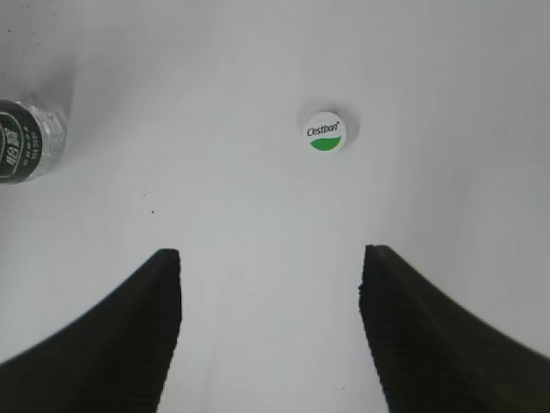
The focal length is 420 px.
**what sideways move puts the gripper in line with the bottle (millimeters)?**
155 millimeters left

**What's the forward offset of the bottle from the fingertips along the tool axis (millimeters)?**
about 177 millimeters

